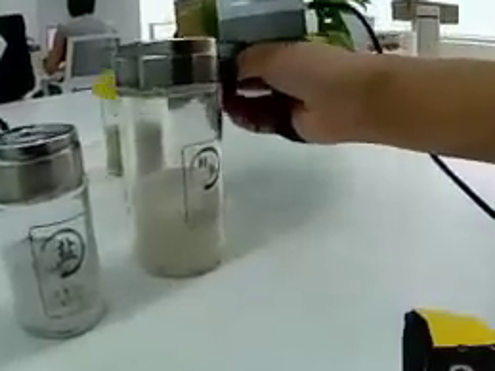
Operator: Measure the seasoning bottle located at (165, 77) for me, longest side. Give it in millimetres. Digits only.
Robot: 120
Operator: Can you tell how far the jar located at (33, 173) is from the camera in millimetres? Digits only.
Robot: 144
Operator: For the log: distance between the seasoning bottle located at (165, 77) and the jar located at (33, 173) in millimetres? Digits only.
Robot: 77
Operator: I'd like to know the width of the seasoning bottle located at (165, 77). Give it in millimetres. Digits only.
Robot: 49
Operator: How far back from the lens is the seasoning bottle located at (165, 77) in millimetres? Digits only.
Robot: 188
